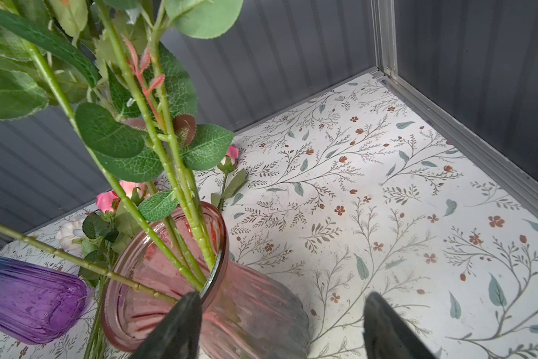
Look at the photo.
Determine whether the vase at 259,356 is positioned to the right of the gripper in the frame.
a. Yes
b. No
b
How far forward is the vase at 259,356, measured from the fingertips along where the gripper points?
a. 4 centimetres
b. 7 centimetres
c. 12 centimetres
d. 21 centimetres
b
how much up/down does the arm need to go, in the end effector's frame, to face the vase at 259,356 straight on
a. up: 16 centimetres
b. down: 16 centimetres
b
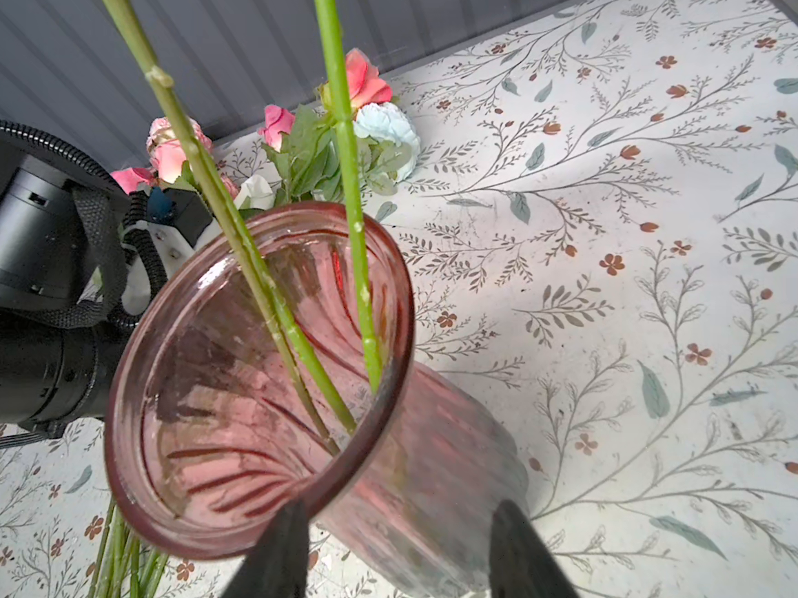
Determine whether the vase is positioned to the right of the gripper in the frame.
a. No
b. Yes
a
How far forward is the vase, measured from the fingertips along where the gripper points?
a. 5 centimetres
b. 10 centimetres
a
